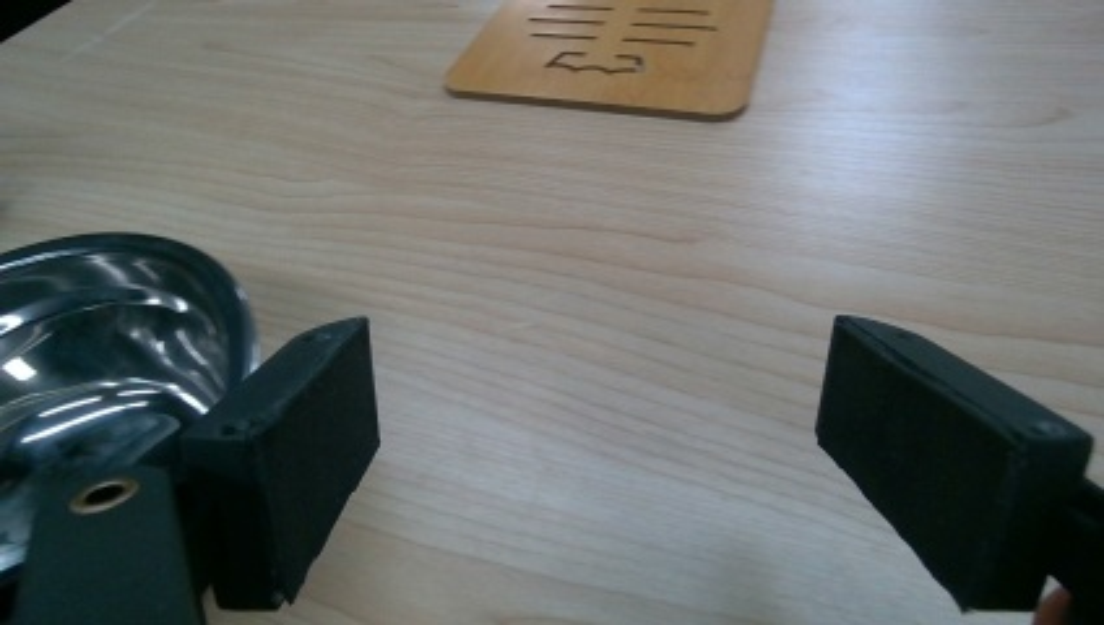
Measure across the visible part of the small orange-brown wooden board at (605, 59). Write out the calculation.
True span: about 13.9 cm
Edges: (459, 59), (756, 59)
Span in pixels = 756 - 459 = 297 px
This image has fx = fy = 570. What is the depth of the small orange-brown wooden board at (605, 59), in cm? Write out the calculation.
Depth = focal length * true span / span in pixels = 570 * 13.9 / 297 = 26.7 cm
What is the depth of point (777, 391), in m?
0.156
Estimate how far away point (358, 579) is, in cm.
14.0
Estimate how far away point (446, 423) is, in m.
0.163
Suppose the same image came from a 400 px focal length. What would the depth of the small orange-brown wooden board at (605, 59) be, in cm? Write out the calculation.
Depth = focal length * true span / span in pixels = 400 * 13.9 / 297 = 18.7 cm
